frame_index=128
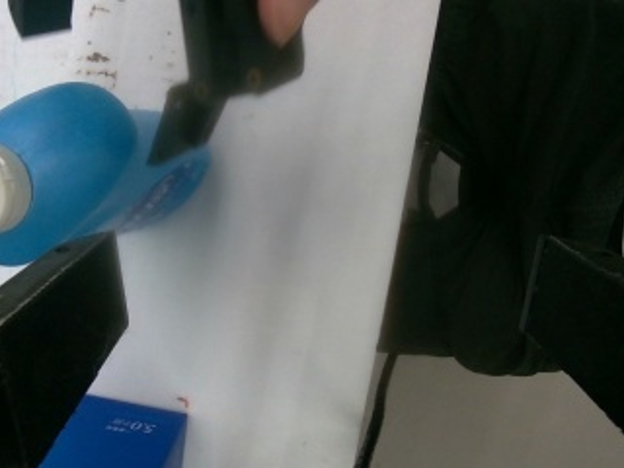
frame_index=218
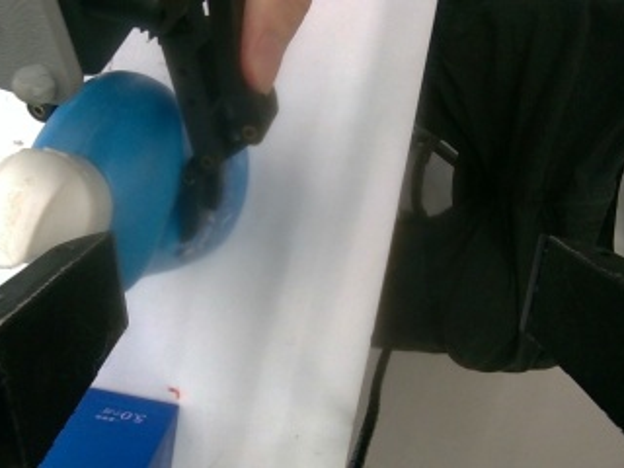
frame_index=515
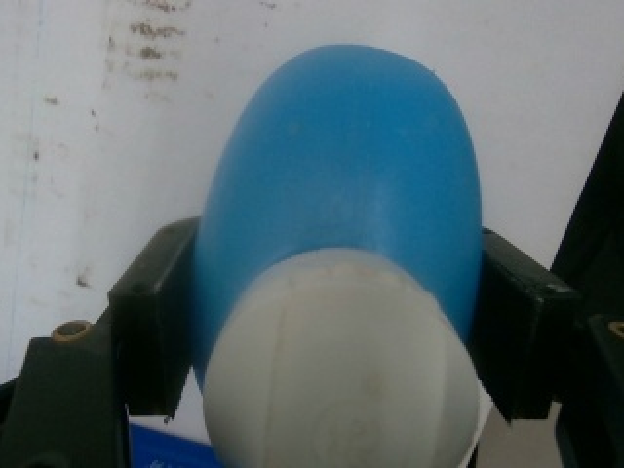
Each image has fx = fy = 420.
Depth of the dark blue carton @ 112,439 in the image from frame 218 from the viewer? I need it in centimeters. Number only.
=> 27.9
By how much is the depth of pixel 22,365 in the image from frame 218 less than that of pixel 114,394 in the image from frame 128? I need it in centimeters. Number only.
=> 27.6
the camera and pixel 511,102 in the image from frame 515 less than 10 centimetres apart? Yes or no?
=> No
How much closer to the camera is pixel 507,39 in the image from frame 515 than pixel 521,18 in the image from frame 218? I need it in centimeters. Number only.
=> 17.2
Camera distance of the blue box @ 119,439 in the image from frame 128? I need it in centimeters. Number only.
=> 29.4
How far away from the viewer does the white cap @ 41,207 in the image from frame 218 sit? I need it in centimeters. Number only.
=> 10.4
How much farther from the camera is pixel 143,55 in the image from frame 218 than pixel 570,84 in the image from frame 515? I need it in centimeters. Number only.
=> 7.3
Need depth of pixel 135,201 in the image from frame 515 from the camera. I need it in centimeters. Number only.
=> 23.1
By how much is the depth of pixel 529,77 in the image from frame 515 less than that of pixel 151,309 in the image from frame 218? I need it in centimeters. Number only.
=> 10.0
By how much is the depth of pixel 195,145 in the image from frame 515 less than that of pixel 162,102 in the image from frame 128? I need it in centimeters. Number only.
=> 7.9
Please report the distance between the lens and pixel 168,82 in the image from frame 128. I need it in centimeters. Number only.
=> 30.2
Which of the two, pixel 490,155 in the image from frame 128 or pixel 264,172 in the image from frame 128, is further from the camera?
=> pixel 490,155 in the image from frame 128
